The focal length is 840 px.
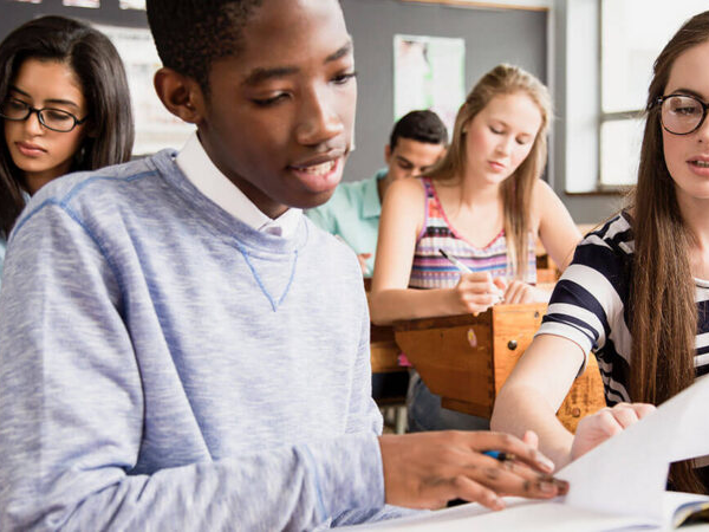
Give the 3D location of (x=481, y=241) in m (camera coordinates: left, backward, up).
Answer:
(-0.41, -2.69, 0.08)

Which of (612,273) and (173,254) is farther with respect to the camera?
(612,273)

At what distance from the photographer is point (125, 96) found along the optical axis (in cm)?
192

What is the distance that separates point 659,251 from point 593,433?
56 cm

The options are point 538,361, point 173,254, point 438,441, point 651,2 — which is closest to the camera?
point 438,441

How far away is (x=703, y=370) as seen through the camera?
4.36 ft

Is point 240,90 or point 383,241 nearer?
point 240,90

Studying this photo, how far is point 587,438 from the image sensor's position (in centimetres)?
86

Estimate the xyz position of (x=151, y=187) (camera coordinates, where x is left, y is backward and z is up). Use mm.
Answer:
(192, -805, 75)

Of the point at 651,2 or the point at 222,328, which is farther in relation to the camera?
the point at 651,2

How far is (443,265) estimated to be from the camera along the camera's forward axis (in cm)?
264

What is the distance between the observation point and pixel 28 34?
1851 millimetres

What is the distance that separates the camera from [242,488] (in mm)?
652

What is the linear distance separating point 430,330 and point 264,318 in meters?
1.29

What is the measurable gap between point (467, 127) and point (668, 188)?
1297 millimetres

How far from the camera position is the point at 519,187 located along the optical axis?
2.76 meters

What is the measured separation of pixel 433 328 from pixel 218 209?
1.31 metres

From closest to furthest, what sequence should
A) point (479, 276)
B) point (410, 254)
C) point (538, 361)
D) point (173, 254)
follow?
point (173, 254), point (538, 361), point (479, 276), point (410, 254)

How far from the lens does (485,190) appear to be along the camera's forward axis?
8.88 ft

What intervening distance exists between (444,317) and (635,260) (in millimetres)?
701

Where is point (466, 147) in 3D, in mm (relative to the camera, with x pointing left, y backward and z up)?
(-361, -2689, 384)

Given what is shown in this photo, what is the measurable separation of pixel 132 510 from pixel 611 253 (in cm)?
95

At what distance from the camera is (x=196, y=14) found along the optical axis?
74 centimetres
